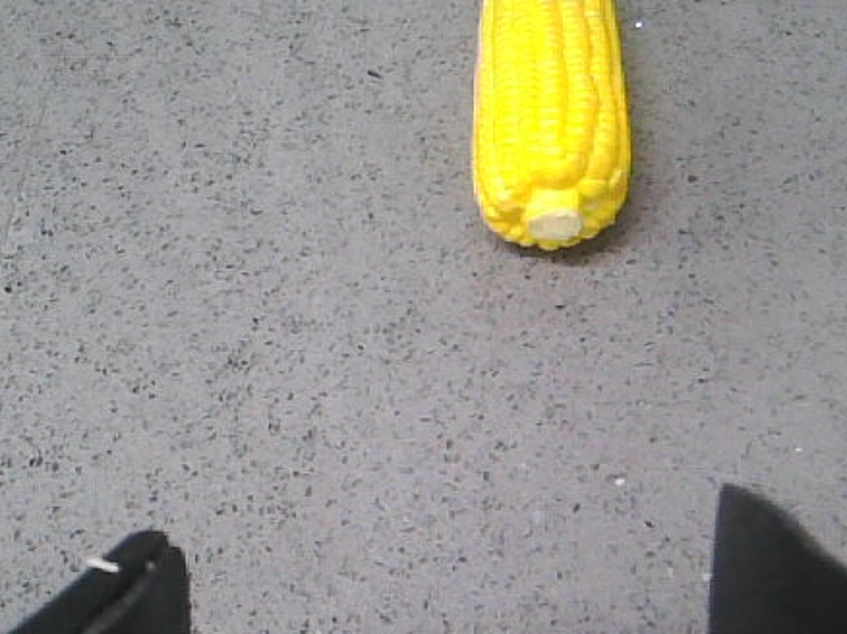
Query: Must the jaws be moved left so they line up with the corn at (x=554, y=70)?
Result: No.
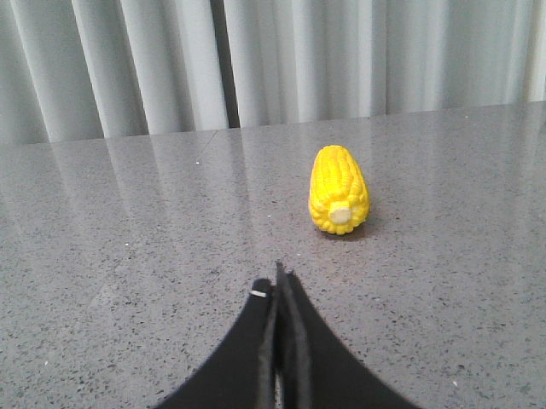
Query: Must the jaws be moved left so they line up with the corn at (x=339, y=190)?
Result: No.
